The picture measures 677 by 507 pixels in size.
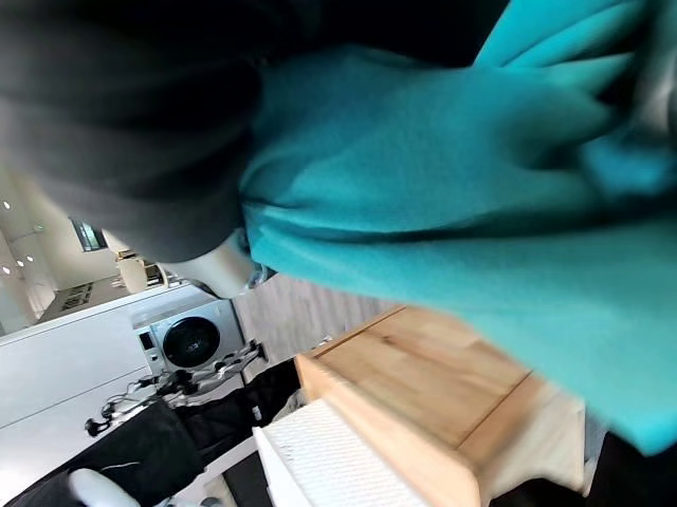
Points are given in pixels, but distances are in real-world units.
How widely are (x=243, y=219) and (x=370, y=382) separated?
22.95 inches

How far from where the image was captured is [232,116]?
0.233 ft

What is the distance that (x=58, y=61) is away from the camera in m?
0.05

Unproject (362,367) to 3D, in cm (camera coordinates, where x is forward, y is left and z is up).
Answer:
(66.7, -6.7, -21.1)

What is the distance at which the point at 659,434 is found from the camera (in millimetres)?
132

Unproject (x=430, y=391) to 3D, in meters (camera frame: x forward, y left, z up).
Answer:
(0.552, -0.173, -0.217)

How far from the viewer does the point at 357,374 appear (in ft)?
2.15

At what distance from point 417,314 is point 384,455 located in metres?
0.33

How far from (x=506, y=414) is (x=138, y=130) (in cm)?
56.8

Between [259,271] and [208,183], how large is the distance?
4.5 cm

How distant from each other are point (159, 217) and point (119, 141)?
0.02 meters

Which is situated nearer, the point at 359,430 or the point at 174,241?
the point at 174,241

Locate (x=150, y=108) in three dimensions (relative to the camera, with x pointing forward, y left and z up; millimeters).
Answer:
(61, 34, 30)

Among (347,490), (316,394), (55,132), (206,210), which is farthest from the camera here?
(316,394)

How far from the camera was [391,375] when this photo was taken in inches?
24.39

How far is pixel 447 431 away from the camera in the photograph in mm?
472

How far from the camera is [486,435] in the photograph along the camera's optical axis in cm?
45.2

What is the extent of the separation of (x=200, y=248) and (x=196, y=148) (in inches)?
1.36

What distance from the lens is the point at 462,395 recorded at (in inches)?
20.69

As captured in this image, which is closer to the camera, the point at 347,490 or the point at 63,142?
the point at 63,142

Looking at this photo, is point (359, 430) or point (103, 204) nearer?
point (103, 204)

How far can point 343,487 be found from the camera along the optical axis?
0.55 meters

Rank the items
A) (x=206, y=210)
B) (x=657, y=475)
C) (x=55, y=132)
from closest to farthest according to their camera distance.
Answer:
1. (x=55, y=132)
2. (x=206, y=210)
3. (x=657, y=475)
